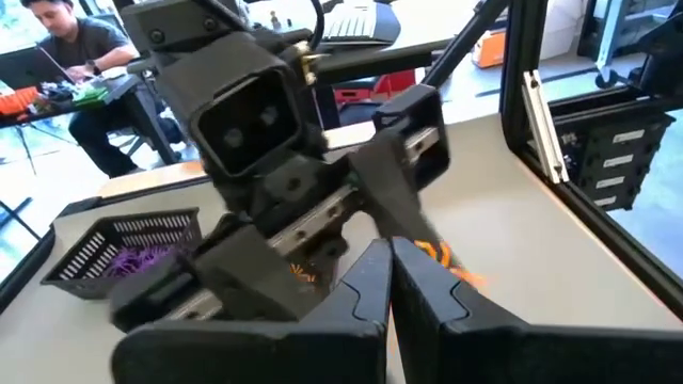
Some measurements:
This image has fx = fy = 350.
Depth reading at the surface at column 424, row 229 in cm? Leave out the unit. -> 14.2
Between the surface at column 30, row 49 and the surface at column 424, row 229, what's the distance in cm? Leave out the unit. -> 232.1
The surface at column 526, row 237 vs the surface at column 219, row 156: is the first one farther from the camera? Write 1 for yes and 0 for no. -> 1
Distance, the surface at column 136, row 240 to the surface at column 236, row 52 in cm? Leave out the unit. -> 42.9
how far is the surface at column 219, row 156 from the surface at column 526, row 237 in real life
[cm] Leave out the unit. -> 35.1
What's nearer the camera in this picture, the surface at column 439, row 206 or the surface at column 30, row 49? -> surface at column 439, row 206
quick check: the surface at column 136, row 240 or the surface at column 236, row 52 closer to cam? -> surface at column 236, row 52
